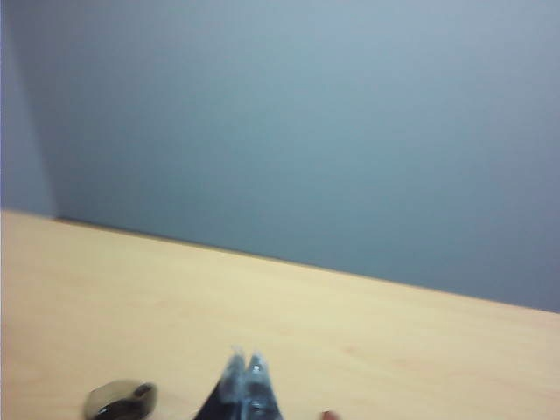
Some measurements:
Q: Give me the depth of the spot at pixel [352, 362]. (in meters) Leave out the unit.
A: 0.527
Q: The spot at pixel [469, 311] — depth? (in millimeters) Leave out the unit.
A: 630
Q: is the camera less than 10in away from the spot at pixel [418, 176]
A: no
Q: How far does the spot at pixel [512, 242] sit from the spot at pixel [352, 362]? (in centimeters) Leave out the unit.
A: 31.5
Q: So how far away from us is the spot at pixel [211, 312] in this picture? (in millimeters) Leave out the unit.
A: 621
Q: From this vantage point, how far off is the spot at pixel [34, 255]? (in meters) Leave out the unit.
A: 0.783
